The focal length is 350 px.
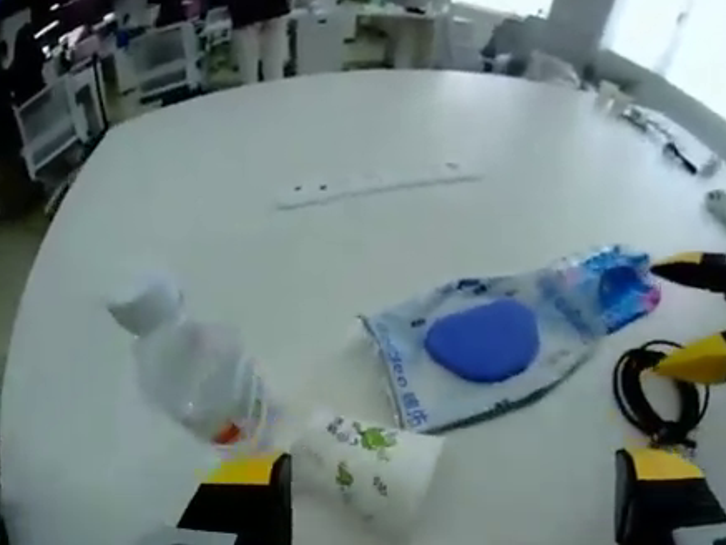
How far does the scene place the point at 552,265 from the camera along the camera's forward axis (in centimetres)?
36.1

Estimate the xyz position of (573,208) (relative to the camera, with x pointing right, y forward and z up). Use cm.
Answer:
(30.9, 45.3, 10.4)

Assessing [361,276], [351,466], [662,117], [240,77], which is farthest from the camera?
[240,77]

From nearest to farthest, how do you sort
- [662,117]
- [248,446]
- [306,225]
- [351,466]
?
[351,466] < [248,446] < [306,225] < [662,117]

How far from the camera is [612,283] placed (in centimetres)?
32.3

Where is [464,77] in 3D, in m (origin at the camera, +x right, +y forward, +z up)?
(0.268, 0.909, 0.593)

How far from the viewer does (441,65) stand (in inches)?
107.61

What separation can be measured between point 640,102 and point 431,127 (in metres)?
2.181

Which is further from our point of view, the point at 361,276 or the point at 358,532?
the point at 361,276

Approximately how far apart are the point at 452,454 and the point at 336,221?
0.915 feet

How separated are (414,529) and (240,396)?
0.148 m

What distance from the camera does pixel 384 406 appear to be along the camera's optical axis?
0.844ft

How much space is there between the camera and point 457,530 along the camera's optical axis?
0.188 meters

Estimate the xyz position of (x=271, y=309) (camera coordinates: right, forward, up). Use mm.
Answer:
(-87, 323, -33)

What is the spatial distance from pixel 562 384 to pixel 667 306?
226mm

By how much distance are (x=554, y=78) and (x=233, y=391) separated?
2089 millimetres

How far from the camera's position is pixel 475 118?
662 millimetres

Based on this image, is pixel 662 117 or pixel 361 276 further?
pixel 662 117

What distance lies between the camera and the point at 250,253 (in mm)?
374

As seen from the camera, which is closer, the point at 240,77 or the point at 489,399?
the point at 489,399

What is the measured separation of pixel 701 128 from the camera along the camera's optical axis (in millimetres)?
1267

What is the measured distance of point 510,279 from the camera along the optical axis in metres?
0.336

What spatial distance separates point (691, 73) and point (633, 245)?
2170 mm
